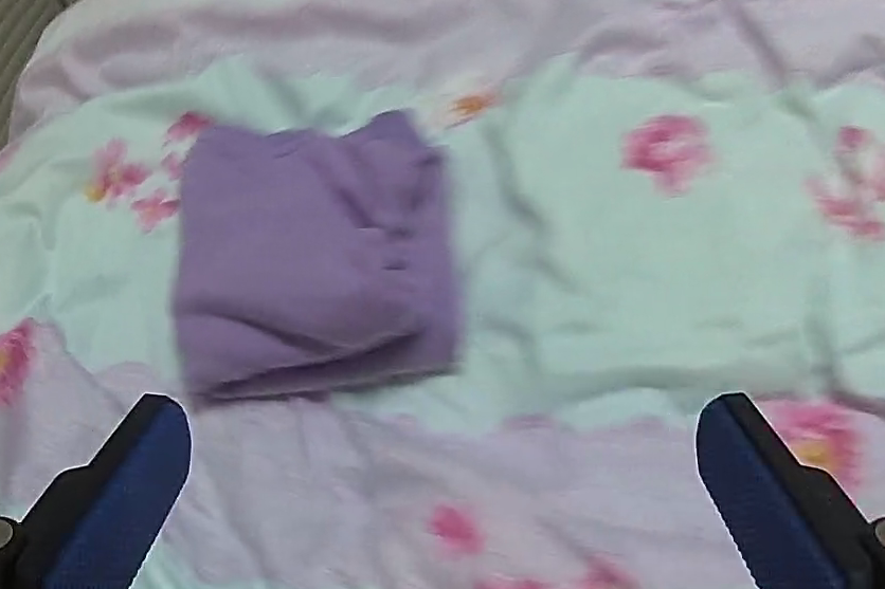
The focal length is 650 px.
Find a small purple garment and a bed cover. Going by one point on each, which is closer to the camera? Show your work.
Small purple garment: at (318, 271), depth ≈ 33.8 cm
Bed cover: at (788, 109), depth ≈ 45.0 cm
Comparison: 33.8 < 45.0
Answer: small purple garment
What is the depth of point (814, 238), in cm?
38.8
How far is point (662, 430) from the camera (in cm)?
34.7
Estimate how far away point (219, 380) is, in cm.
35.2
